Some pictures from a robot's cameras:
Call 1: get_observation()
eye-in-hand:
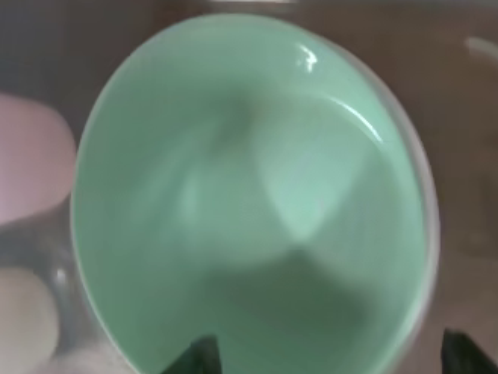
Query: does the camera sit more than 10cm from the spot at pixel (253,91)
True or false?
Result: True.
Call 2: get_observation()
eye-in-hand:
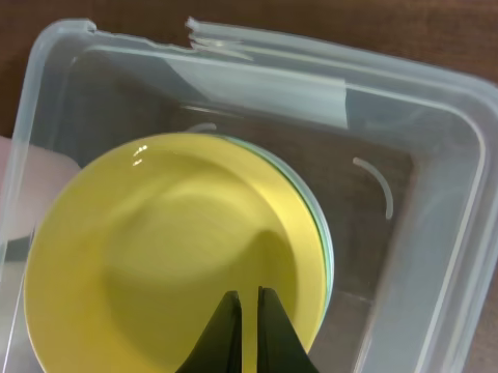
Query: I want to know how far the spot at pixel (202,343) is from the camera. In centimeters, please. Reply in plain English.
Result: The range from the camera to the spot at pixel (202,343) is 6.5cm.
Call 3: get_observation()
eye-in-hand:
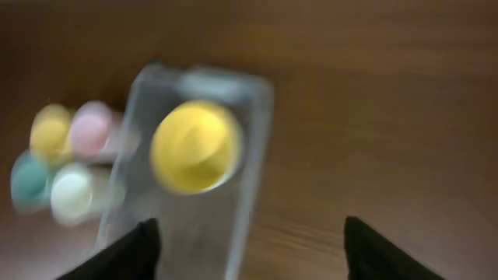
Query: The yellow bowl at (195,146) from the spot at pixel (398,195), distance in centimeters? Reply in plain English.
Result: In the real scene, the yellow bowl at (195,146) and the spot at pixel (398,195) are separated by 29.3cm, point to point.
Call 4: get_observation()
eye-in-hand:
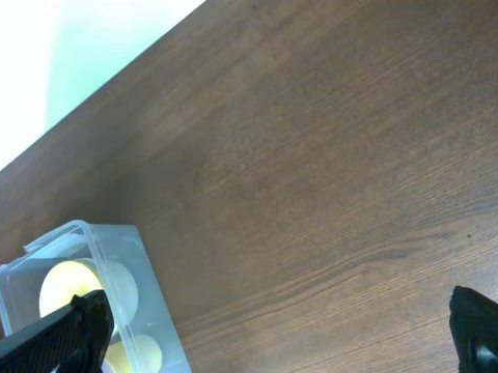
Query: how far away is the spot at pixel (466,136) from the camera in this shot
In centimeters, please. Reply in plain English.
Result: The z-distance from the camera to the spot at pixel (466,136) is 33.4cm.
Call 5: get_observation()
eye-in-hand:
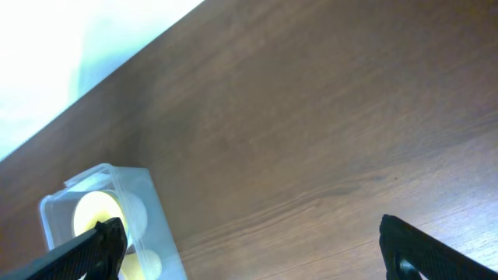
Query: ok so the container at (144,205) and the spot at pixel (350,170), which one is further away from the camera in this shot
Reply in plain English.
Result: From the camera's viewpoint, the farther of the container at (144,205) and the spot at pixel (350,170) is the container at (144,205).
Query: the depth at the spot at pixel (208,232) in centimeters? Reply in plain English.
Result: The z-distance from the camera to the spot at pixel (208,232) is 43.9cm.
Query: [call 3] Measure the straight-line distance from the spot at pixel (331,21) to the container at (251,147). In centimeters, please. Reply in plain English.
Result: The estimated distance from the container at (251,147) to the spot at pixel (331,21) is 23.2cm.
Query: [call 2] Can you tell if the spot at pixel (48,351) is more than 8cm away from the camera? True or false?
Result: True.
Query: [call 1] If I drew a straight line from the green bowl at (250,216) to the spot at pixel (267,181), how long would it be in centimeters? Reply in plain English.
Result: A straight line from the green bowl at (250,216) to the spot at pixel (267,181) would be 1.5cm long.
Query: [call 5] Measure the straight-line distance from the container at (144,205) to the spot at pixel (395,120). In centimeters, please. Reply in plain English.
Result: Measured in 3D, the distance from the container at (144,205) to the spot at pixel (395,120) is 42.5cm.
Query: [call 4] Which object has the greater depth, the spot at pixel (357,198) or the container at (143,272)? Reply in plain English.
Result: From the camera's viewpoint, the farther of the spot at pixel (357,198) and the container at (143,272) is the container at (143,272).
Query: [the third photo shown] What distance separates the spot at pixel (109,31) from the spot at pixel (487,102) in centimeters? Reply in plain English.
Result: The actual distance between the spot at pixel (109,31) and the spot at pixel (487,102) is close to 64.0cm.
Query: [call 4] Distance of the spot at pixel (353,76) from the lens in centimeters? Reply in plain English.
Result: The depth at the spot at pixel (353,76) is 38.6cm.
